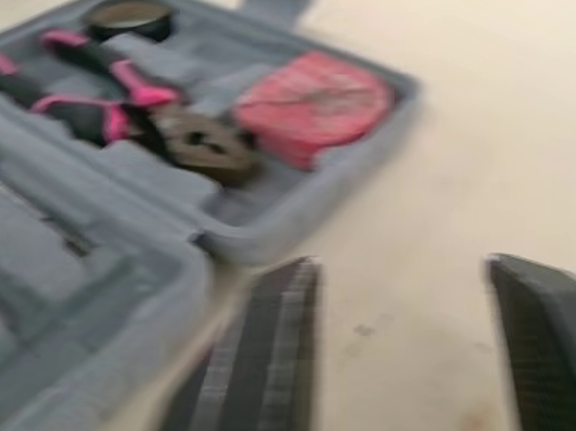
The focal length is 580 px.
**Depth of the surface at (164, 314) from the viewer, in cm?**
17.1 cm

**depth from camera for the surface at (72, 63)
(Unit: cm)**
29.1 cm

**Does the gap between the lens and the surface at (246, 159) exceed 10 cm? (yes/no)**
yes

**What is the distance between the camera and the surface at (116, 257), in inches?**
7.7 in

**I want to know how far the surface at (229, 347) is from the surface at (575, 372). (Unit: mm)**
40 mm

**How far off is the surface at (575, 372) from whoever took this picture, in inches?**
2.4 in

